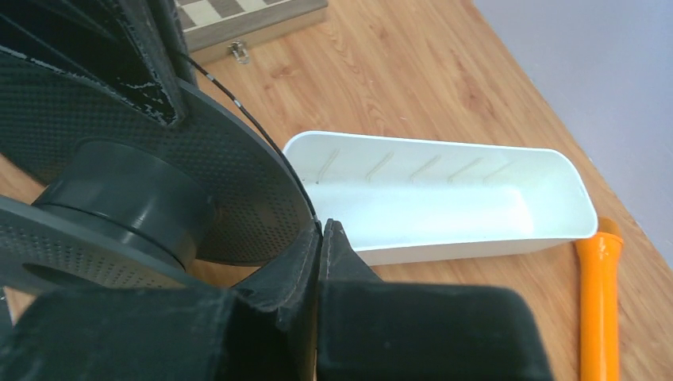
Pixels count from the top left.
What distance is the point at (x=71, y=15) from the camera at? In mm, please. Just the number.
97
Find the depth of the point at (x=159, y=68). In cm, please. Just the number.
11.1
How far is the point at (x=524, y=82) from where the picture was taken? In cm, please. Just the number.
56.0
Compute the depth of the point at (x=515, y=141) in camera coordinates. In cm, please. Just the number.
49.1
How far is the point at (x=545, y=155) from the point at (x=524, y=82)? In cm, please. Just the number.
24.0
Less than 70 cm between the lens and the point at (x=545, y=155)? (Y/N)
Y
